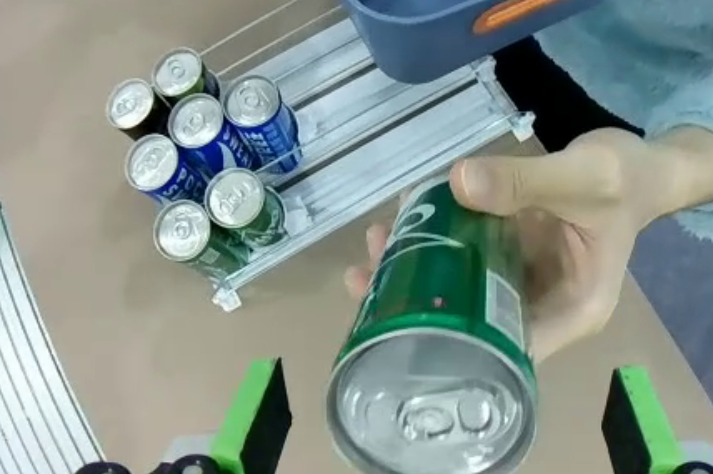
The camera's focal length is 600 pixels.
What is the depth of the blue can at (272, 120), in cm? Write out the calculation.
Actual size ≈ 4.8 cm
Endpoints: (244, 139), (288, 110)
Size in the image = √((288 − 244)² + (139 − 110)²) = 53 px
Depth = focal length × actual size / size in the image = 600 × 4.8 / 53 = 54.3 cm
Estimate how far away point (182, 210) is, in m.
0.47
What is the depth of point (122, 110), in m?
0.51
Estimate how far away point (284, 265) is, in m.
0.61
